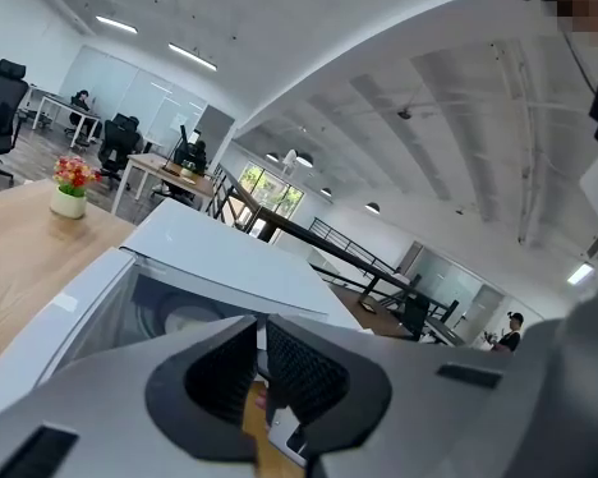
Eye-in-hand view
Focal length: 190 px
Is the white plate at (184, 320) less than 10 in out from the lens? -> no
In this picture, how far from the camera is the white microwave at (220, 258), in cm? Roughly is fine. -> approximately 30 cm
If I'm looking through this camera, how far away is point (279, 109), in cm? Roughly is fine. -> approximately 225 cm
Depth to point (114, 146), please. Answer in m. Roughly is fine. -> approximately 1.60 m
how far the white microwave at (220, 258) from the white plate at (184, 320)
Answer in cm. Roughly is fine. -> approximately 21 cm
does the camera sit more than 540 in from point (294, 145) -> no
